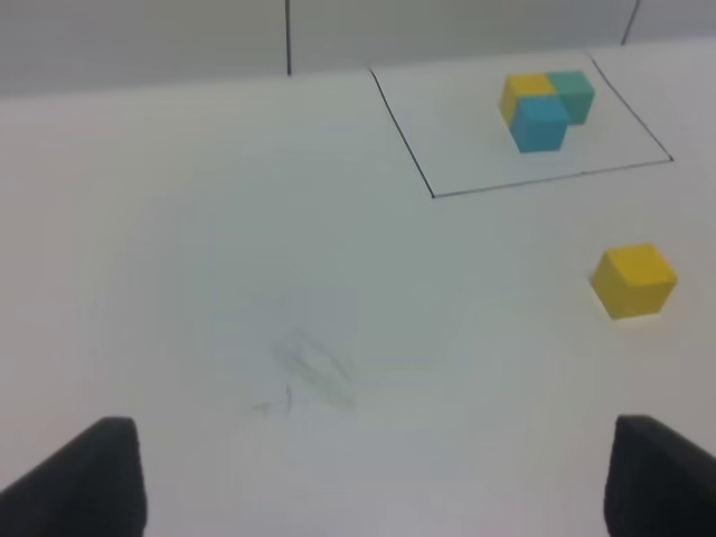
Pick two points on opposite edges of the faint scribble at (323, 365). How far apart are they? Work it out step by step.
Real size: about 2.9 cm
Edges: (307, 385), (332, 354)
Size in the image = sqrt((332 - 307)^2 + (385 - 354)^2) = 40 px
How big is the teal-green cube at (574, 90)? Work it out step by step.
Real size: about 4.9 cm
Edges: (566, 72), (586, 117)
Size in the image = sqrt((586 - 566)^2 + (117 - 72)^2) = 49 px
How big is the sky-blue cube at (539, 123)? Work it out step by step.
Real size: about 5.3 cm
Edges: (511, 126), (567, 122)
Size in the image = sqrt((567 - 511)^2 + (126 - 122)^2) = 56 px
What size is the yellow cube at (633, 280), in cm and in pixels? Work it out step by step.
Real size: about 5.2 cm
Edges: (628, 246), (639, 314)
Size in the image = sqrt((639 - 628)^2 + (314 - 246)^2) = 69 px
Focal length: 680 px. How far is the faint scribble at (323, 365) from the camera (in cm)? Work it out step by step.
Distance = focal length * real size / size in the image = 680 * 2.9 / 40 = 49.3 cm
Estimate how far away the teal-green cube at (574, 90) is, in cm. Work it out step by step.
Distance = focal length * real size / size in the image = 680 * 4.9 / 49 = 68.0 cm
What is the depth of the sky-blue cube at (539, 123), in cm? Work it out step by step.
Distance = focal length * real size / size in the image = 680 * 5.3 / 56 = 64.4 cm
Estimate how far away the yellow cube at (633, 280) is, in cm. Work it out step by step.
Distance = focal length * real size / size in the image = 680 * 5.2 / 69 = 51.2 cm
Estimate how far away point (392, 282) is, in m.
0.531
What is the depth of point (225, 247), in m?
0.553
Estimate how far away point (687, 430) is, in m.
0.450
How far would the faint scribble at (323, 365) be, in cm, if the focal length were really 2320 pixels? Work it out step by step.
Distance = focal length * real size / size in the image = 2320 * 2.9 / 40 = 168.2 cm
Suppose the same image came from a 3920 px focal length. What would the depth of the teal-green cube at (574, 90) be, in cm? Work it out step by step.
Distance = focal length * real size / size in the image = 3920 * 4.9 / 49 = 392.0 cm
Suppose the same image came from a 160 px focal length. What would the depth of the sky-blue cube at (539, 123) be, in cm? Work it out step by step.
Distance = focal length * real size / size in the image = 160 * 5.3 / 56 = 15.1 cm
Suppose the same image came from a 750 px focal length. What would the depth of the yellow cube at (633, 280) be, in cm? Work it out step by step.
Distance = focal length * real size / size in the image = 750 * 5.2 / 69 = 56.5 cm
